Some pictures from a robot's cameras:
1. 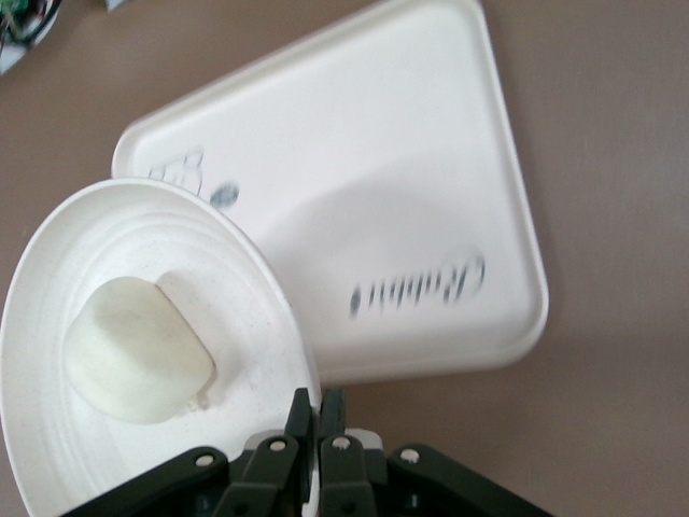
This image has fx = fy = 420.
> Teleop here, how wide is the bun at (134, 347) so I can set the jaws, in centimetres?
6cm
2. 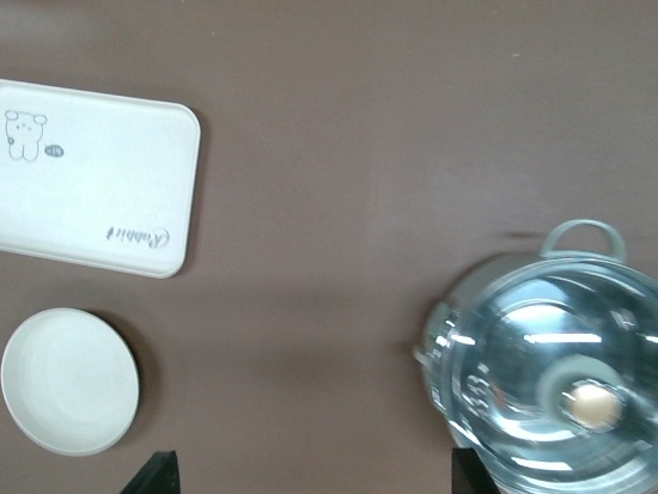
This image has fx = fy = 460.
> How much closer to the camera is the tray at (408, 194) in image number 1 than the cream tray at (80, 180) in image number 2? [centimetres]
35cm
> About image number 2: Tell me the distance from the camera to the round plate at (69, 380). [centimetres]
62cm
